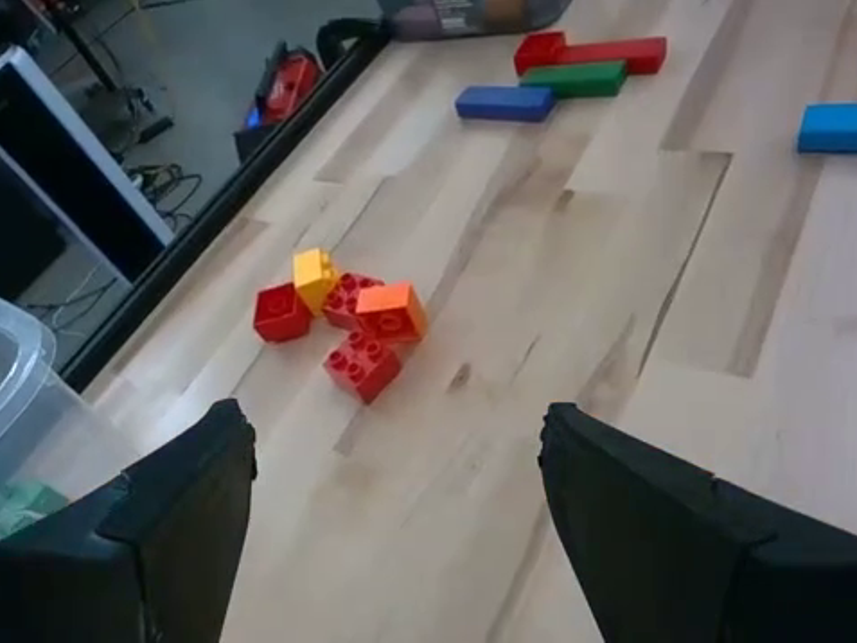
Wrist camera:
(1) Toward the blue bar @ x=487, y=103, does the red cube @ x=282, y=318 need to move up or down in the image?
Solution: up
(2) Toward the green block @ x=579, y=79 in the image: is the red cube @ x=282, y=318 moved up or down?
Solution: up
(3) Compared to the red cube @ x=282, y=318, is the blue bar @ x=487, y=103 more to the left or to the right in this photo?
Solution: right
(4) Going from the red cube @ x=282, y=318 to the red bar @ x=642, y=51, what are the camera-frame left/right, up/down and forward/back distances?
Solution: right: 256 mm, then up: 194 mm, then forward: 39 mm
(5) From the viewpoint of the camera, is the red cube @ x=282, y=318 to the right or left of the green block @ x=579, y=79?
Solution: left
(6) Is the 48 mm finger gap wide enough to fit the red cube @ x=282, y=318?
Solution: yes
